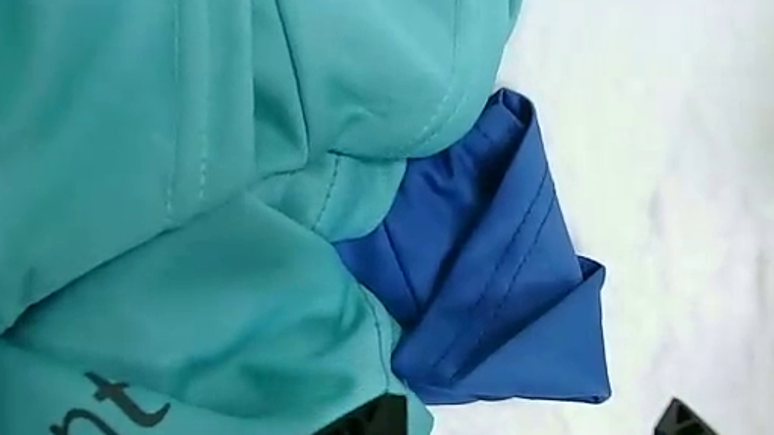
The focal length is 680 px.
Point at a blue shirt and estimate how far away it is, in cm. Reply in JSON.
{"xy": [494, 297], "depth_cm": 19.1}
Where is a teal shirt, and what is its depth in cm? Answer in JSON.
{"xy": [168, 182], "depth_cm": 13.1}
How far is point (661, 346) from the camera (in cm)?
21.9
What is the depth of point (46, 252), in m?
0.13
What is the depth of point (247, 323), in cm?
15.8
